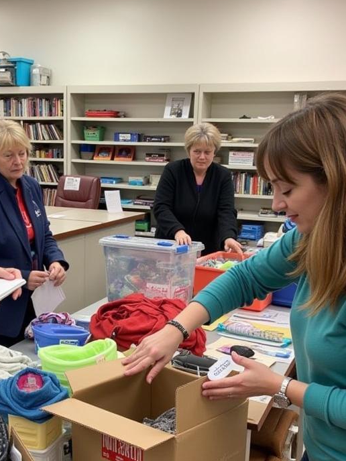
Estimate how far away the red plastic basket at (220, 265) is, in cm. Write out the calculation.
Edge pixels: (194, 295), (271, 295)
Actual span ≈ 36.7 cm
Span in the image = 271 − 194 = 77 px
Focal length ≈ 560 px
Depth = focal length × actual span / span in the image = 560 × 36.7 / 77 = 266.9 cm
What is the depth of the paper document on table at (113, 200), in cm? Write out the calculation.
Edge pixels: (111, 190), (115, 214)
Actual span ≈ 22.2 cm
Span in the image = √((115 − 111)² + (214 − 190)²) = 24 px
Depth = focal length × actual span / span in the image = 560 × 22.2 / 24 = 518.0 cm
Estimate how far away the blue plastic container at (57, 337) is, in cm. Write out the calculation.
Edge pixels: (33, 338), (88, 330)
Actual span ≈ 19.3 cm
Span in the image = √((88 − 33)² + (338 − 330)²) = 56 px
Depth = focal length × actual span / span in the image = 560 × 19.3 / 56 = 193.0 cm
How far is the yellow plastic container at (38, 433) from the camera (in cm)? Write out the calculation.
Edge pixels: (9, 427), (62, 428)
Actual span ≈ 12.1 cm
Span in the image = √((62 − 9)² + (428 − 427)²) = 53 px
Depth = focal length × actual span / span in the image = 560 × 12.1 / 53 = 127.8 cm
